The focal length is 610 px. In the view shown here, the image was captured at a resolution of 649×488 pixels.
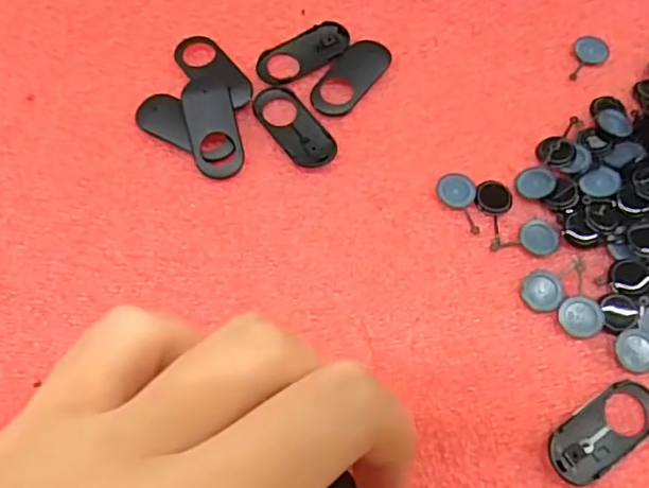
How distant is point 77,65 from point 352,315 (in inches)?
4.58

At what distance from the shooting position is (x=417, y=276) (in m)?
0.163

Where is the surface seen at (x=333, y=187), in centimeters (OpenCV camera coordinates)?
(0.3, -1.6, 17.3)

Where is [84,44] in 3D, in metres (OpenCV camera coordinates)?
(-0.076, -0.063, 0.192)

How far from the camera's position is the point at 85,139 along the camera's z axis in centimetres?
17.8

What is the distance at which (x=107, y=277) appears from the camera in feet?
0.525

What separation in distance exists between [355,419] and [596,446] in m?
0.075

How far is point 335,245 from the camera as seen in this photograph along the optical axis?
0.166 m

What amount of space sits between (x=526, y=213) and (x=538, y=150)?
0.022 metres

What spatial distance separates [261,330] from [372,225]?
0.229ft

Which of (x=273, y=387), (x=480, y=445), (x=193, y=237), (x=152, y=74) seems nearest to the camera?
(x=273, y=387)

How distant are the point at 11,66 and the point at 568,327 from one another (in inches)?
7.11

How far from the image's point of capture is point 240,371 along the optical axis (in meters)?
0.102

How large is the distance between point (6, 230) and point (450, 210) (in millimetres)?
122

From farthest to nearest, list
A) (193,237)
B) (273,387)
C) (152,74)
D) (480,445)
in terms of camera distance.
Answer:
(152,74), (193,237), (480,445), (273,387)

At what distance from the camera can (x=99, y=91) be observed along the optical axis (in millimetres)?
185

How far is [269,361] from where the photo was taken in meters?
0.105

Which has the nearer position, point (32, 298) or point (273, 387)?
point (273, 387)

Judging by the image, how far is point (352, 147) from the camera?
178 millimetres

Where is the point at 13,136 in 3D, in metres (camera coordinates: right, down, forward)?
(-0.091, -0.032, 0.178)

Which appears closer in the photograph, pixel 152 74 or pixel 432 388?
pixel 432 388

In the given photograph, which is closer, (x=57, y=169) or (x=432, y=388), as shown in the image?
(x=432, y=388)

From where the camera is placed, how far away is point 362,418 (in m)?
0.102
